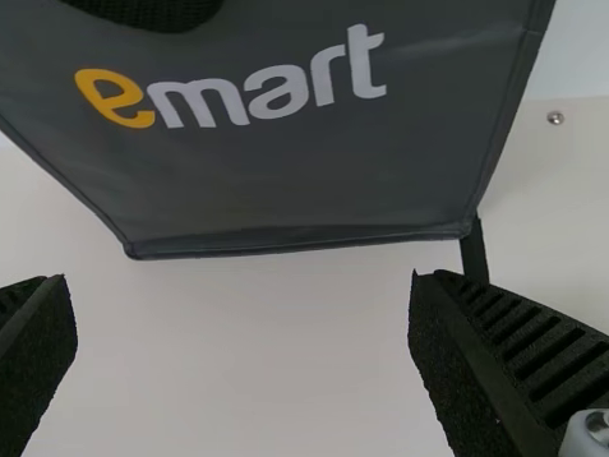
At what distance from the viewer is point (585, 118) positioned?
0.457m

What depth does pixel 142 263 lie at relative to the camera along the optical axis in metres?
0.439

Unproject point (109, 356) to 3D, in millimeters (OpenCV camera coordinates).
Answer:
(-162, 107, 403)

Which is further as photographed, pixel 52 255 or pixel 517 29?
pixel 52 255

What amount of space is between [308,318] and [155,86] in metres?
0.228

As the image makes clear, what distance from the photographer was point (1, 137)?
1.652 feet

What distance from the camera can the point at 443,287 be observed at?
0.351 feet

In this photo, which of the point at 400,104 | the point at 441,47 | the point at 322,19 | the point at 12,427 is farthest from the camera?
the point at 400,104

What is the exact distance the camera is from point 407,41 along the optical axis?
0.229 metres

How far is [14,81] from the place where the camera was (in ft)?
0.806

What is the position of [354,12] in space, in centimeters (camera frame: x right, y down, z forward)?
(2.0, -8.9, 21.2)

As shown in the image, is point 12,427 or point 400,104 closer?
point 12,427

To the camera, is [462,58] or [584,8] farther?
[584,8]

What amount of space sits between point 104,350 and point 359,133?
280 mm

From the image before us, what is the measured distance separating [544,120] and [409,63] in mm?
277

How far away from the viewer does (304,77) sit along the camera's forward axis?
0.237 meters

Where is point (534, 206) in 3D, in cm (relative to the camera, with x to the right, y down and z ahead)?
(18.9, -1.8, 42.5)

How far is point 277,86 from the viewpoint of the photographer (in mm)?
239

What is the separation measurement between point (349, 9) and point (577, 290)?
294mm

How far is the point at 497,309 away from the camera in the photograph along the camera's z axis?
0.321 feet

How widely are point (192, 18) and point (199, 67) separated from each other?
29mm

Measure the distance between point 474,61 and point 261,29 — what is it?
0.104 meters

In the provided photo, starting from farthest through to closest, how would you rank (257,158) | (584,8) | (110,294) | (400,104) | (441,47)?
(110,294)
(584,8)
(257,158)
(400,104)
(441,47)
